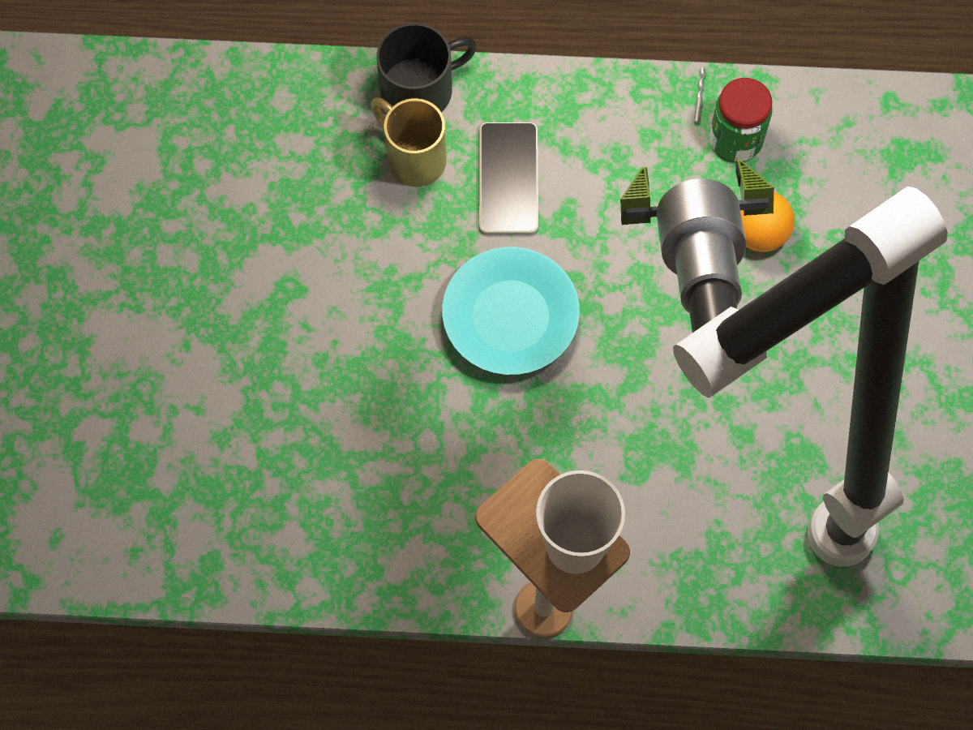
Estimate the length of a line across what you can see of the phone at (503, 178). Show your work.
True span: about 6.8 cm
Edge pixels: (479, 178), (537, 178)
Span in the image = 537 - 479 = 58 px
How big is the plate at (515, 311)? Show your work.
True span: about 15.5 cm
Edge pixels: (443, 311), (579, 311)
Span in the image = 579 - 443 = 136 px
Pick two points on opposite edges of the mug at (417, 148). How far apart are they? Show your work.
True span: about 10.4 cm
Edge pixels: (403, 100), (428, 184)
Span in the image = sqrt((428 - 403)^2 + (184 - 100)^2) = 88 px
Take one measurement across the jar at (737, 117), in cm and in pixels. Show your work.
True span: about 6.3 cm
Edge pixels: (714, 111), (767, 127)
Span in the image = sqrt((767 - 714)^2 + (127 - 111)^2) = 55 px
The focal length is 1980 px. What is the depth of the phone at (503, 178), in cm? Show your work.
Distance from the camera = focal length * true span / span in the image = 1980 * 6.8 / 58 = 232.1 cm
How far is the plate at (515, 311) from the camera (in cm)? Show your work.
Distance from the camera = focal length * true span / span in the image = 1980 * 15.5 / 136 = 225.7 cm
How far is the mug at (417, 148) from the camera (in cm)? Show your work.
Distance from the camera = focal length * true span / span in the image = 1980 * 10.4 / 88 = 234.0 cm
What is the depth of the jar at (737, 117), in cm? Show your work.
Distance from the camera = focal length * true span / span in the image = 1980 * 6.3 / 55 = 226.8 cm
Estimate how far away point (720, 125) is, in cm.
228.0
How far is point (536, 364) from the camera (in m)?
2.234
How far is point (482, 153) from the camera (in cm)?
233.7
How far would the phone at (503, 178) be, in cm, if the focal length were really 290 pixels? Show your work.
Distance from the camera = focal length * true span / span in the image = 290 * 6.8 / 58 = 34.0 cm
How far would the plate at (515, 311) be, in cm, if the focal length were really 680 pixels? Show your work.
Distance from the camera = focal length * true span / span in the image = 680 * 15.5 / 136 = 77.5 cm
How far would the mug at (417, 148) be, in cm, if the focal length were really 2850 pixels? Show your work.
Distance from the camera = focal length * true span / span in the image = 2850 * 10.4 / 88 = 336.8 cm
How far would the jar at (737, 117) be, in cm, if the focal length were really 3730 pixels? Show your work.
Distance from the camera = focal length * true span / span in the image = 3730 * 6.3 / 55 = 427.3 cm
